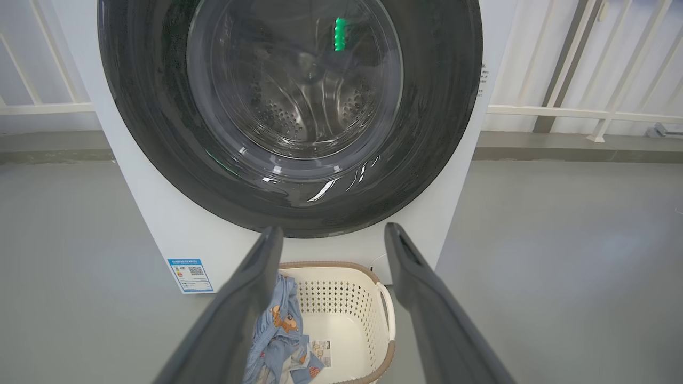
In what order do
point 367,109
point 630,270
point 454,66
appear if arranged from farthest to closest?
point 630,270 → point 367,109 → point 454,66

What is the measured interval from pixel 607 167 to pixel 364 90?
147.2cm

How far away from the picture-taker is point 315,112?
0.440 m

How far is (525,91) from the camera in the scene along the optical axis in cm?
124.9

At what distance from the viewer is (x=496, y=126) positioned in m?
1.440

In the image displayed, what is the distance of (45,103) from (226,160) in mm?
1344

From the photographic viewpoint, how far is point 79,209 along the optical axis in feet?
2.822

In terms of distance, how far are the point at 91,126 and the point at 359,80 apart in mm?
1475

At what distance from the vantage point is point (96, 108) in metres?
0.367

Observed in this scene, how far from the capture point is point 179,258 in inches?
20.62

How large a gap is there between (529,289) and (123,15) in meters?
0.920

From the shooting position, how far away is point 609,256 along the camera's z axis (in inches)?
28.80

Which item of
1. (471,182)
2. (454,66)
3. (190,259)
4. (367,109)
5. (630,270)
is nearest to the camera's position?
(454,66)

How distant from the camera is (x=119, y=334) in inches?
20.21

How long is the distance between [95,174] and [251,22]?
1146 mm

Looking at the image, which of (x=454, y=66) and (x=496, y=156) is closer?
(x=454, y=66)

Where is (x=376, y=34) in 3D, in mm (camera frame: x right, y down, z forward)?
(52, -200, 348)

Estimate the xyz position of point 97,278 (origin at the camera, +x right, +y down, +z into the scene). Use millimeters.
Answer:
(-588, 230, 627)

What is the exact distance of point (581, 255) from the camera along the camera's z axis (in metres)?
0.737

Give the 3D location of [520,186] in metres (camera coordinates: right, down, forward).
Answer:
(0.745, 0.007, 1.062)

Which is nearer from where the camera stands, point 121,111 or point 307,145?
point 121,111

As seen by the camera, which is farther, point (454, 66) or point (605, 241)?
point (605, 241)

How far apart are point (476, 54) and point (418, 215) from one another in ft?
0.956
